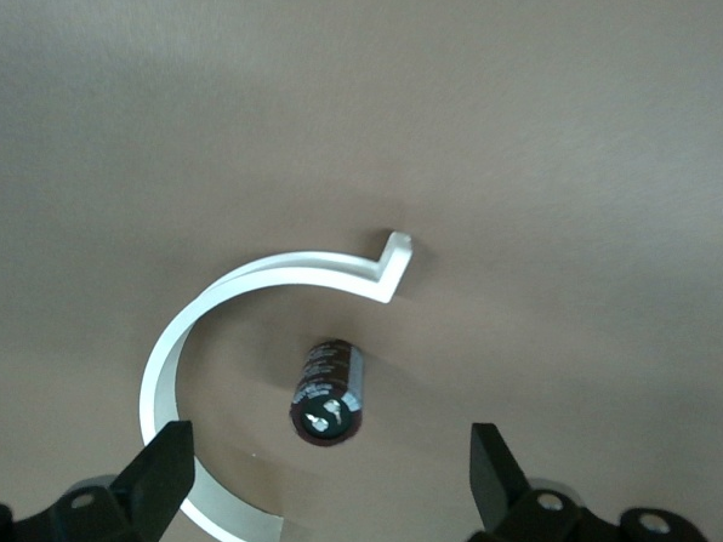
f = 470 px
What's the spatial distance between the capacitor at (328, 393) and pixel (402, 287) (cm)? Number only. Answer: 6.2
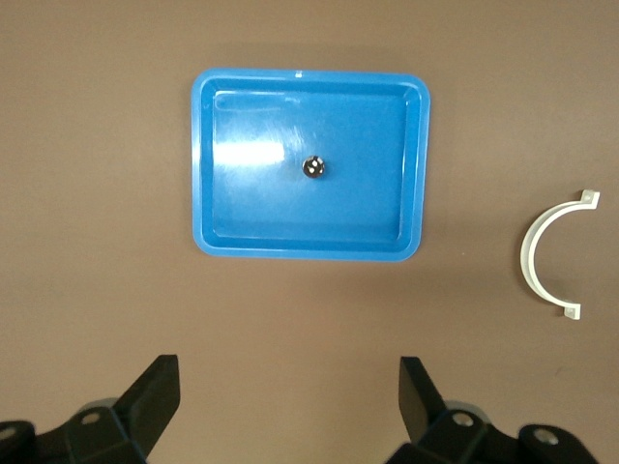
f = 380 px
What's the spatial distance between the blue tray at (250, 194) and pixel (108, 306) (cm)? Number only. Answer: 29.1
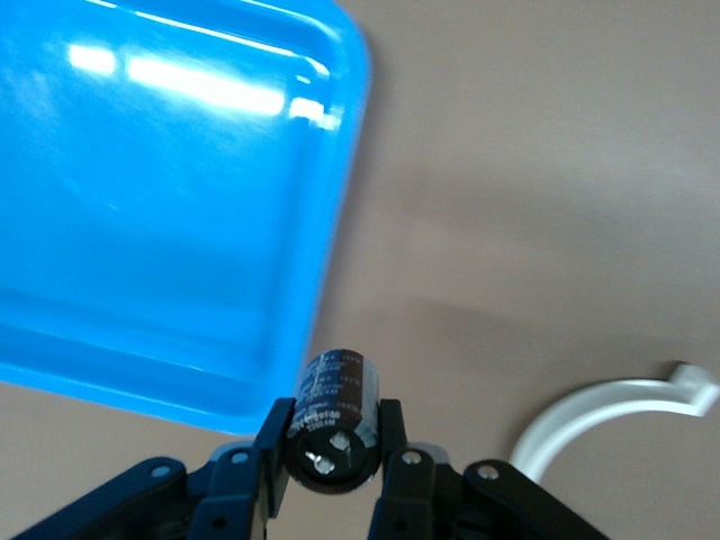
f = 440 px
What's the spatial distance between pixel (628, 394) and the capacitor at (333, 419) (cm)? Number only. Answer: 24.5
